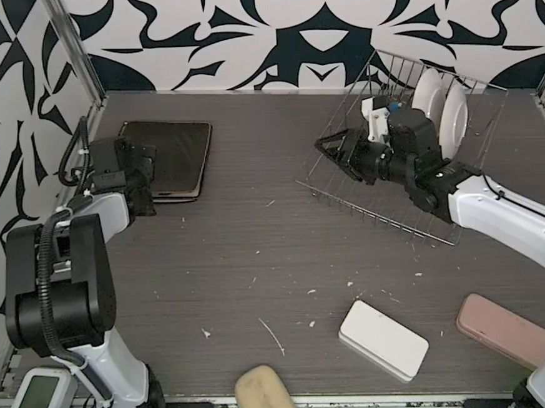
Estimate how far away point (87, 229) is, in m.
0.510
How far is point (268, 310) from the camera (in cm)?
87.8
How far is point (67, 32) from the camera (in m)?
1.113
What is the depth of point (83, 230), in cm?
50.9
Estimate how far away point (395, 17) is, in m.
1.132
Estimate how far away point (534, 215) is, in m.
0.547
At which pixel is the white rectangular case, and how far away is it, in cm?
(391, 347), 79.2 cm
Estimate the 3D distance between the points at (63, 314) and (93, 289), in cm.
3.5
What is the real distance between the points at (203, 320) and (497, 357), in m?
0.526
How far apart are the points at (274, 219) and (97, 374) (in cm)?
50.2
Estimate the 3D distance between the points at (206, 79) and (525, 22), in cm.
80.5
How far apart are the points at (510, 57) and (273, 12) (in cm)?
61.6
